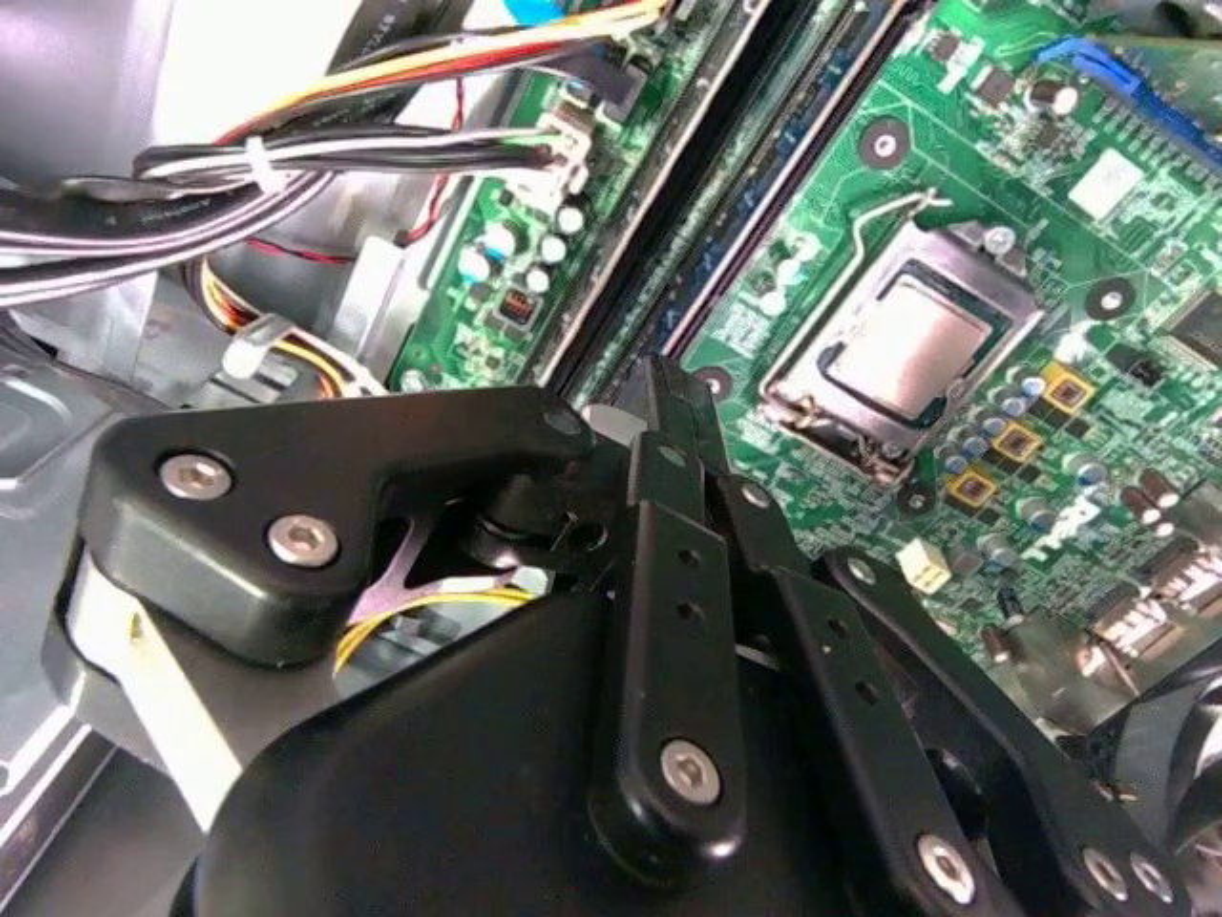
The processor socket at (884, 362) measures 6.7 cm across.
